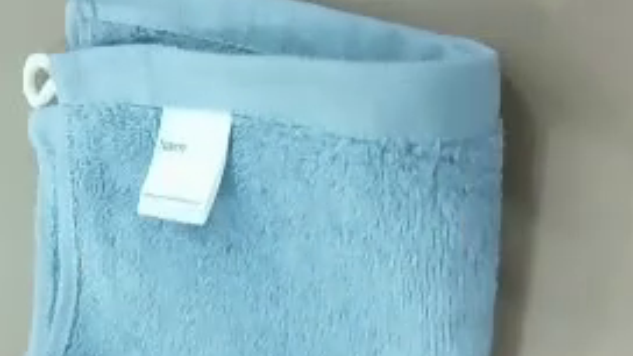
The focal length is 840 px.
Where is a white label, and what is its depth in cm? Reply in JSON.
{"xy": [191, 152], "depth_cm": 24.9}
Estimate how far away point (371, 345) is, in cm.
22.0
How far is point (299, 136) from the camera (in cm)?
22.4
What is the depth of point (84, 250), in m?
0.292
